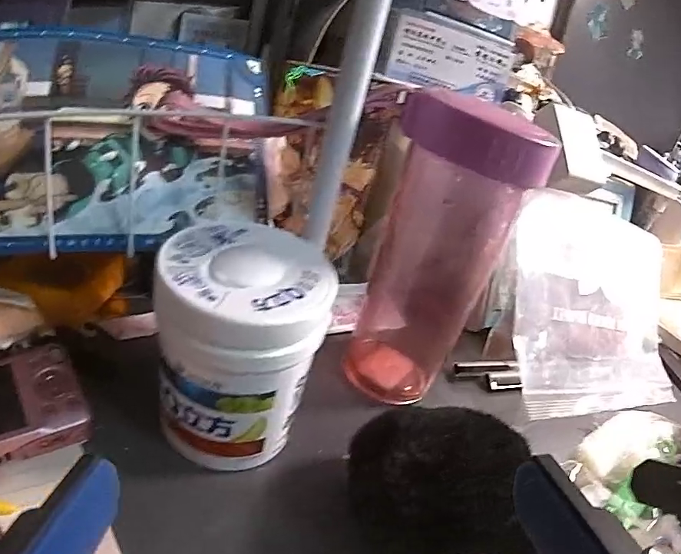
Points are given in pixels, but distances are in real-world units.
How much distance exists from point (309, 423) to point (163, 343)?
9.9cm

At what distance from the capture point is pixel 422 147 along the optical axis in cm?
19.7

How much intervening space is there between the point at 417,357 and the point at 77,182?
0.628 ft

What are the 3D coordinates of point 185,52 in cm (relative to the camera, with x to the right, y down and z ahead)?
(-7.7, -11.6, 21.2)

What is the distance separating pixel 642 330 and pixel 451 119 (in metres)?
0.320

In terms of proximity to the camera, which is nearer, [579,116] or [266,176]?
[266,176]

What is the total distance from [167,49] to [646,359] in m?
0.439

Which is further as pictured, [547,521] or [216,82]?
[216,82]

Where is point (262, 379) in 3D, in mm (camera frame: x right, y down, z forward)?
(-29, 38, 170)

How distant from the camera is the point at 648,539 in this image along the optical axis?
0.164 meters

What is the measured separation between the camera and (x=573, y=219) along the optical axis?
336mm

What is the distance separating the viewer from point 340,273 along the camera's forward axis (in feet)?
1.153

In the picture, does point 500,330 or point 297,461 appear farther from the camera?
point 500,330

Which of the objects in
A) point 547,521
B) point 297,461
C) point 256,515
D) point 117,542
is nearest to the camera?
point 547,521

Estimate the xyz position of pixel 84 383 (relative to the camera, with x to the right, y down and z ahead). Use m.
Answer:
(-0.134, 0.054, 0.216)

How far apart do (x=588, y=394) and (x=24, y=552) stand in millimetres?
350

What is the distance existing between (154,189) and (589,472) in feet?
0.848

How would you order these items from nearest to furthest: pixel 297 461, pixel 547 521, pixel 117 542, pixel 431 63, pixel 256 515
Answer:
pixel 547 521, pixel 117 542, pixel 256 515, pixel 297 461, pixel 431 63

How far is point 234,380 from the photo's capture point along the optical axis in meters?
0.167

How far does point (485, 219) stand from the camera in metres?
0.202

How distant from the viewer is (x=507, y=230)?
213 millimetres

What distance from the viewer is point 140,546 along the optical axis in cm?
15.6

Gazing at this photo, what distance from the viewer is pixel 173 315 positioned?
0.157 m
